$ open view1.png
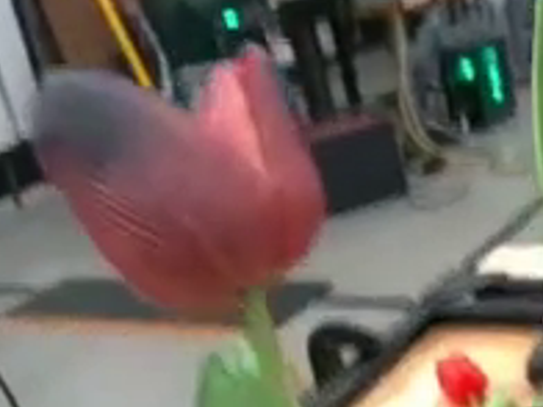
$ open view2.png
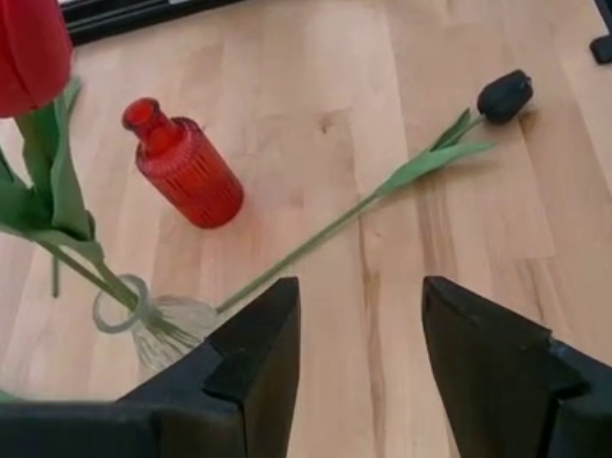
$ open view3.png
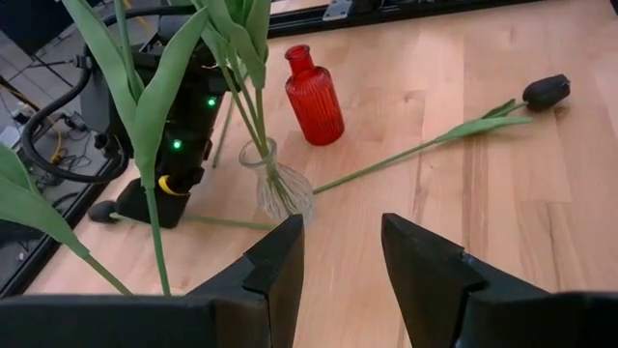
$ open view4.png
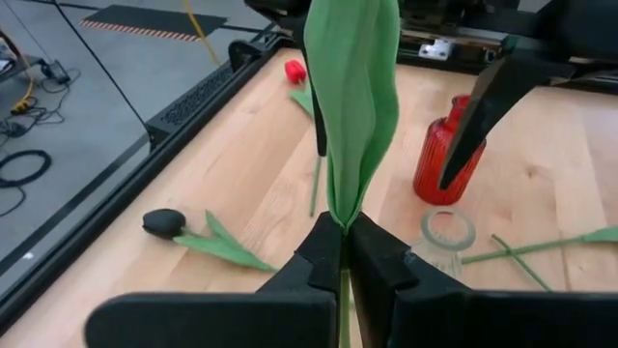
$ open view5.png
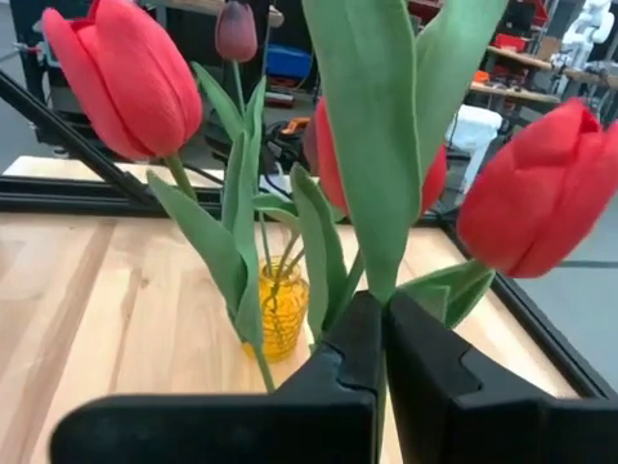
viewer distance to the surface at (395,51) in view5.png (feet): 0.3
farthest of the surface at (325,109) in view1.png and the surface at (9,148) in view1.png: surface at (9,148) in view1.png
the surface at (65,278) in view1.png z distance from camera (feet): 14.4
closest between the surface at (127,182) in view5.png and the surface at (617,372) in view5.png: surface at (127,182) in view5.png
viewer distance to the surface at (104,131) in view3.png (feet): 0.9
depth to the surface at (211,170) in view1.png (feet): 0.5
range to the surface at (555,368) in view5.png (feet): 1.6
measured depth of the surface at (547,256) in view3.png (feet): 0.9
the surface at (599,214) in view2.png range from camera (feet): 1.2
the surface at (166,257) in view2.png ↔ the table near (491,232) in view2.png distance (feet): 0.9
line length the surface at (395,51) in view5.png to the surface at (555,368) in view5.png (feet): 1.7
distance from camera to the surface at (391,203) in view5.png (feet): 0.3
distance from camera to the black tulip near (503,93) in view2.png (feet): 1.3
